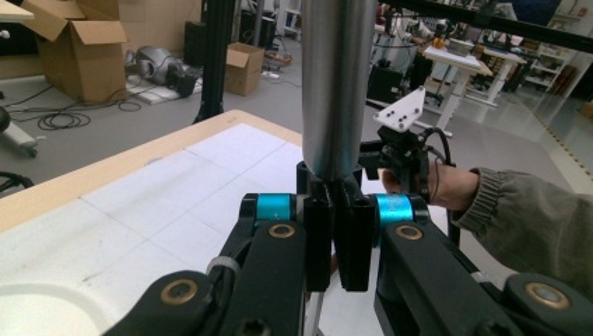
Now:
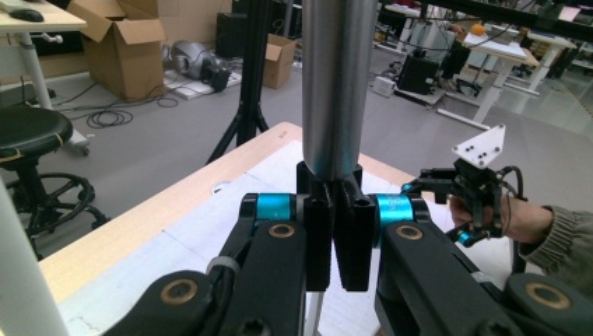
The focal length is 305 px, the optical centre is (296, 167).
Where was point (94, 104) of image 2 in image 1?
[47, 106]
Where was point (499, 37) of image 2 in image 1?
[457, 50]
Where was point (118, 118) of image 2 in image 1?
[73, 120]
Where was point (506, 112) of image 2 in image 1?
[468, 121]
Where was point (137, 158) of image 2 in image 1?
[92, 160]
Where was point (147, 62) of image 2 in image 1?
[107, 64]
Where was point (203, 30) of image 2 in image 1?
[171, 38]
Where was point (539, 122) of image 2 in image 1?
[497, 130]
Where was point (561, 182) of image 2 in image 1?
hidden
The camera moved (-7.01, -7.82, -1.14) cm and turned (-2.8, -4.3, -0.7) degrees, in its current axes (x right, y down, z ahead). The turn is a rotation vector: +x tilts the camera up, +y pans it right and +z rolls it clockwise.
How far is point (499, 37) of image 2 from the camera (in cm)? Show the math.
In image 1: (457, 50)
Lens distortion: small
Without the rotation = (457, 50) rotated by (2.8, 4.3, 0.7) degrees = (493, 29)
Shift in y = 29 - 37 = -8 px, too small to triangulate
Depth by eye ~ 307.4 cm
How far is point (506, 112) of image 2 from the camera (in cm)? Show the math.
In image 1: (468, 121)
Lens distortion: small
Without the rotation = (468, 121) rotated by (2.8, 4.3, 0.7) degrees = (502, 105)
Shift in y = 105 - 112 = -7 px, too small to triangulate
Depth by eye ~ 353.8 cm
